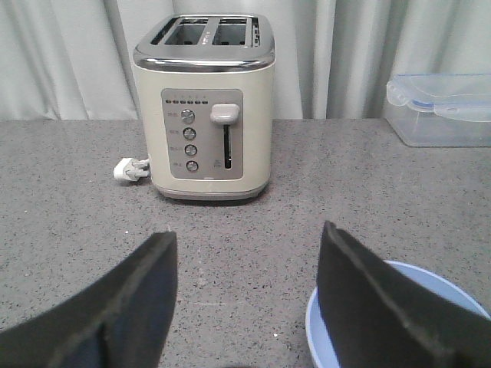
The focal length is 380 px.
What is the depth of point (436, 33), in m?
0.626
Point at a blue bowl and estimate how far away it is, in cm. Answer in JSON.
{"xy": [321, 343], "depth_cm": 28.3}
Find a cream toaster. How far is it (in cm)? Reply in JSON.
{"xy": [203, 65], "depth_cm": 36.4}
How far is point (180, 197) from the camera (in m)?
0.454
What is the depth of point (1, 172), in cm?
53.2
